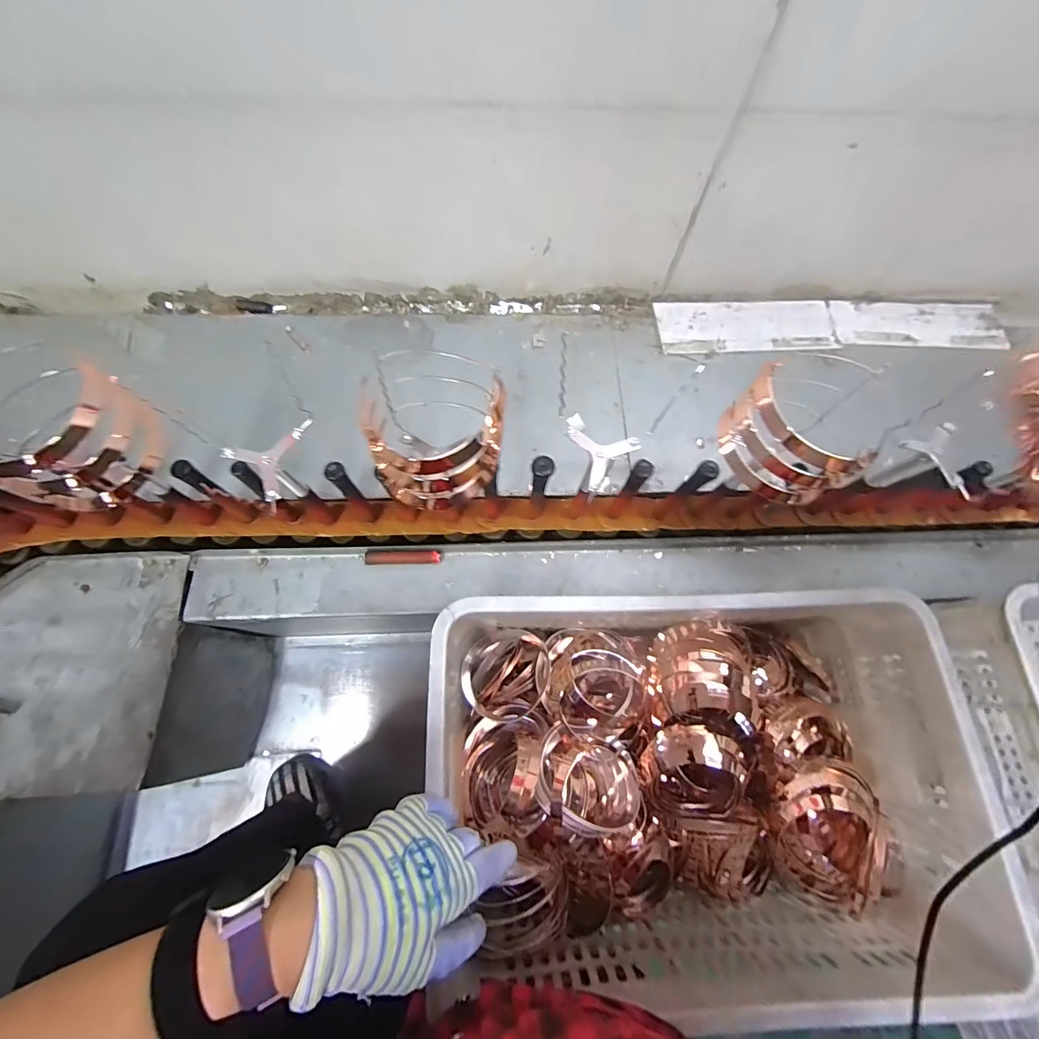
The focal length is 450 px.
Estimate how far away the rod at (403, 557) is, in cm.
58.1
